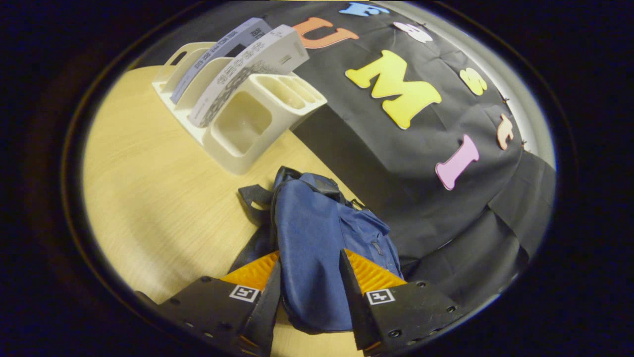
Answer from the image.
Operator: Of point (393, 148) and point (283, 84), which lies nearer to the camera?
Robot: point (283, 84)
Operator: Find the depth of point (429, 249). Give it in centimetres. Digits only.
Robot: 66.9
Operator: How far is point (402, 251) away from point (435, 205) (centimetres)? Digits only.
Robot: 32.3
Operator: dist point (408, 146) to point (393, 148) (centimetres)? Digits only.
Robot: 6.7
